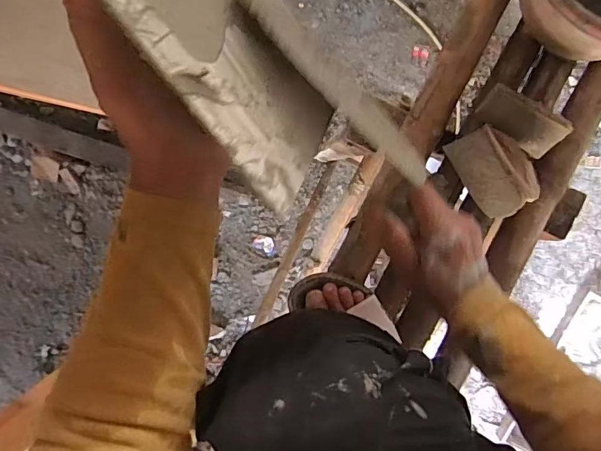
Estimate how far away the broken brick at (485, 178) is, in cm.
62.7
